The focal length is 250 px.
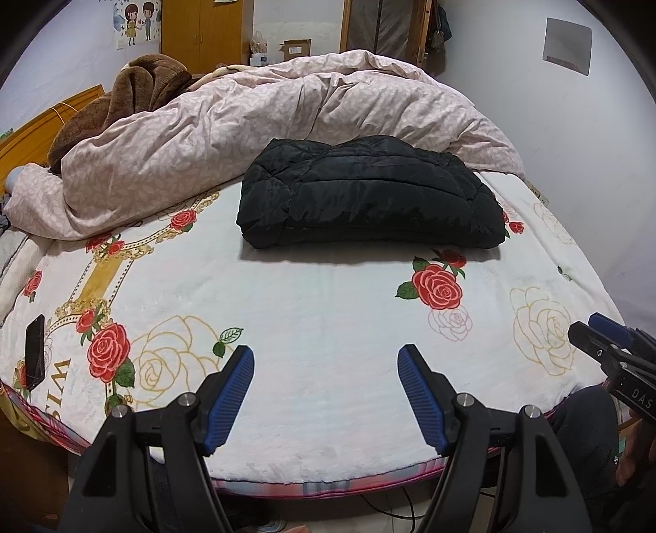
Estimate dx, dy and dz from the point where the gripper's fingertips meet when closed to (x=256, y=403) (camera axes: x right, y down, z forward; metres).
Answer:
(-0.076, 0.104, 0.123)

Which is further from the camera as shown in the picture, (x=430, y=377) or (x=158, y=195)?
(x=158, y=195)

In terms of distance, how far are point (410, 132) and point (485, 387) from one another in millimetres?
654

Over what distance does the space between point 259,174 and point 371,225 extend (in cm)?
22.1

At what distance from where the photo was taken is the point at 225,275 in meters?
0.372

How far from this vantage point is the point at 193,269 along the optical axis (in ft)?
1.232

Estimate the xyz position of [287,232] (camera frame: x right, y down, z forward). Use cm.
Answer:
(-5.5, -7.2, 36.8)

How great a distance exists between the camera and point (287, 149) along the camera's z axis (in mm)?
436

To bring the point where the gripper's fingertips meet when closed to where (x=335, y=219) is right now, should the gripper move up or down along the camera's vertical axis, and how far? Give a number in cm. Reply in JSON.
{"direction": "up", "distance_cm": 12.3}

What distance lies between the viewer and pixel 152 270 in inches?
14.51

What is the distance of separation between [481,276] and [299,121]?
57.1 cm

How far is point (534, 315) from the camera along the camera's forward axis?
1.095 feet

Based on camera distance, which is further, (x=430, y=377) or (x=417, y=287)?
(x=417, y=287)

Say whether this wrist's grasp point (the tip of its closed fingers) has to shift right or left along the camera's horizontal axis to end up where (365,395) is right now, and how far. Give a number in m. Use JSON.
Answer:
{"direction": "right", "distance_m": 0.048}

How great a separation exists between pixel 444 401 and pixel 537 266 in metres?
0.551

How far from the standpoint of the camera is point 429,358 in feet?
0.984

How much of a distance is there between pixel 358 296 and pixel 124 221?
1.741ft

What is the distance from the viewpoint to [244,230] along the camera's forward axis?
0.367 m

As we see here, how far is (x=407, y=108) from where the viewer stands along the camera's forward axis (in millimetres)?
570

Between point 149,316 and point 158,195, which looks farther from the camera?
point 158,195

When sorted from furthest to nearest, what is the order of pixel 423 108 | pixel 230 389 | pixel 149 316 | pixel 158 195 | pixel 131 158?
1. pixel 423 108
2. pixel 158 195
3. pixel 131 158
4. pixel 149 316
5. pixel 230 389

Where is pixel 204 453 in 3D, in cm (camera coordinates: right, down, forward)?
(-3.7, 5.3, 5.8)

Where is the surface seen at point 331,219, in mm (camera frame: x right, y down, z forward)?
(10, -88, 354)

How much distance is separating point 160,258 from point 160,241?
2.18 inches

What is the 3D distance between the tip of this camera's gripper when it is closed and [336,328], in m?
0.198

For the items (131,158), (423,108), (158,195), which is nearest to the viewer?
(131,158)

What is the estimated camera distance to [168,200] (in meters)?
0.461
